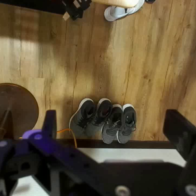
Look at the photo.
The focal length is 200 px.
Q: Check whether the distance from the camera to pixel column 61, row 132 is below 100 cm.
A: Nope
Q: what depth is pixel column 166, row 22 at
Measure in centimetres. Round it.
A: 142 cm
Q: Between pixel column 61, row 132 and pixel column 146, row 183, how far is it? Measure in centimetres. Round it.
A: 140 cm
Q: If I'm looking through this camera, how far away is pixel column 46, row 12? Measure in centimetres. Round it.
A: 120 cm
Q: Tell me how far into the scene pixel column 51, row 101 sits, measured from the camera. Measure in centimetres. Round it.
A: 136 cm
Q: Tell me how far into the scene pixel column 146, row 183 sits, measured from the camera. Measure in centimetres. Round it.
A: 9 cm
